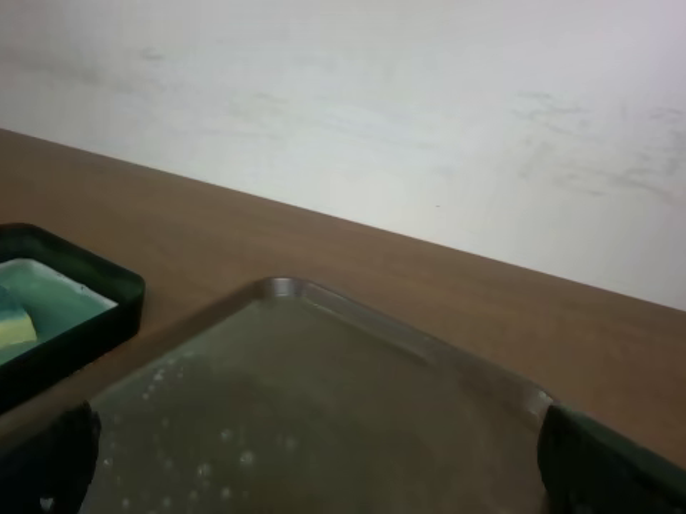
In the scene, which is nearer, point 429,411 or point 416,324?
point 429,411

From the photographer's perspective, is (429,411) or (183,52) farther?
(183,52)

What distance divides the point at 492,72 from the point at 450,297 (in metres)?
0.27

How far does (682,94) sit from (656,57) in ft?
0.16

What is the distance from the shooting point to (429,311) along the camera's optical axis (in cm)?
48.6

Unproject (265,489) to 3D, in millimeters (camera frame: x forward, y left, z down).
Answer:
(273, 46, 138)

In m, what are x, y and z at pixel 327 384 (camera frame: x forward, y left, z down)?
(0.361, 0.012, 0.099)

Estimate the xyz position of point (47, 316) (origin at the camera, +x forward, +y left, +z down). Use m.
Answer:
(0.370, 0.246, 0.049)

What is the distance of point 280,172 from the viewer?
0.68m

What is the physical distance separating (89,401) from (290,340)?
16.2 centimetres

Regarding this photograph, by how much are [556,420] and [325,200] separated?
0.60m

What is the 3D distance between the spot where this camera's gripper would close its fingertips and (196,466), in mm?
222

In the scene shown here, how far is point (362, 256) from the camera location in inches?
22.80

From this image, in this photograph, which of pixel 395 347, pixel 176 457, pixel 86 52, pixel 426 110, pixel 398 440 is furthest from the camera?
pixel 86 52

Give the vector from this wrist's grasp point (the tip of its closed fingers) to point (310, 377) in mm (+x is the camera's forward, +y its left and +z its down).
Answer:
(271, 20, 61)

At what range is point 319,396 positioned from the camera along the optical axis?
13.77 inches

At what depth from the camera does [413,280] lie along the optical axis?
0.54m

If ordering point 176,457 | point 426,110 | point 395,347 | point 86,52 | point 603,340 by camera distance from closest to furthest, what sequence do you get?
1. point 176,457
2. point 395,347
3. point 603,340
4. point 426,110
5. point 86,52

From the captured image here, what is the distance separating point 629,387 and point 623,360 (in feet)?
0.15

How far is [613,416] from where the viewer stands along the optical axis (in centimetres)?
38.9

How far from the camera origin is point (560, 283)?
600 millimetres

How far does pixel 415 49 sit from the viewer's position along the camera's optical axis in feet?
1.83

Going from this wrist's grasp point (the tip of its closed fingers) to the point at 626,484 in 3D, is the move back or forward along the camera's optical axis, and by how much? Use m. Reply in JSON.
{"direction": "back", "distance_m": 0.023}

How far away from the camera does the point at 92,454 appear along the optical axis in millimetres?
92

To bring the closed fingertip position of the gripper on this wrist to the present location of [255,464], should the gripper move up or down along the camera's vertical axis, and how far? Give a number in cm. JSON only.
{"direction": "down", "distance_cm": 9.5}

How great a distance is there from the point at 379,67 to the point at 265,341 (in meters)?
0.38
